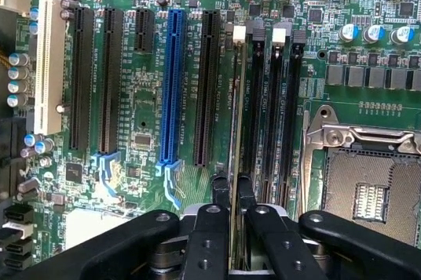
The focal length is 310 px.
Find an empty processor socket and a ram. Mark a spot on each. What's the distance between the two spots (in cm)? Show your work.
Empty processor socket: at (375, 192), depth ≈ 16.7 cm
Ram: at (234, 109), depth ≈ 18.0 cm
Difference in the image plane ≈ 8.8 cm
Depth difference = 18.0 - 16.7 = 1.3 cm
Straight-line distance = sqrt(difference in the image plane^2 + depth difference^2) = sqrt(8.8^2 + 1.3^2) = 8.9 cm
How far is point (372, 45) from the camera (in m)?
0.166
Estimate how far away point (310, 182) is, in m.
0.174
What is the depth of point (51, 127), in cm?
19.3
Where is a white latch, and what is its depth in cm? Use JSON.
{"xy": [239, 34], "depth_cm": 16.1}
